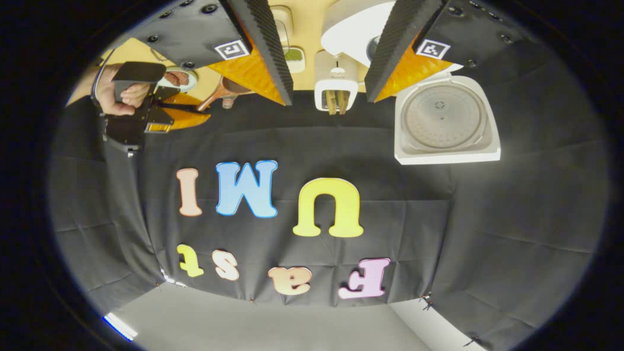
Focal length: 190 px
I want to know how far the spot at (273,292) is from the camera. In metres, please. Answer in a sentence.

The camera is 0.935 metres from the spot at (273,292).

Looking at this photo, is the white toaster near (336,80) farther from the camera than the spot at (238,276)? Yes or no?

no

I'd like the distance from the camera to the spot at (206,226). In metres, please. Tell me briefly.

0.946 metres, roughly.

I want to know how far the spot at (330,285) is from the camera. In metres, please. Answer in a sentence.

The spot at (330,285) sits about 0.918 metres away.

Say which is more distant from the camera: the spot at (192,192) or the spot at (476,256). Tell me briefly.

The spot at (192,192), by depth.

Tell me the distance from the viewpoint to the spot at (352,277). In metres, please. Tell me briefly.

0.905 metres, roughly.

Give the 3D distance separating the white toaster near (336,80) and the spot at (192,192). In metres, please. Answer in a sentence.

The distance is about 0.977 metres.

